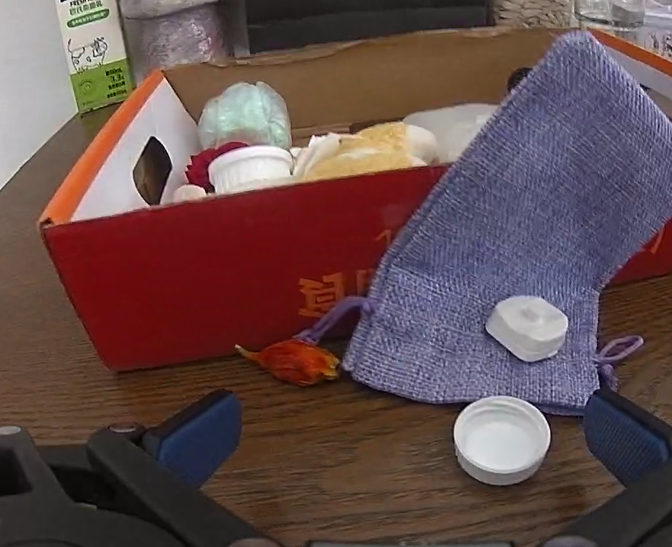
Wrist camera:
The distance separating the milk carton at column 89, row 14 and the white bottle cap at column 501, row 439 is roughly 593 mm.
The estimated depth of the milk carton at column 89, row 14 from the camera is 513 mm.
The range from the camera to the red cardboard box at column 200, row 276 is 185 mm.
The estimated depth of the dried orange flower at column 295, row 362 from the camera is 192 mm.
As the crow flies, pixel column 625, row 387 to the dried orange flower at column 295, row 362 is 120 mm.
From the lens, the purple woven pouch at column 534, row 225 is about 179 mm away.
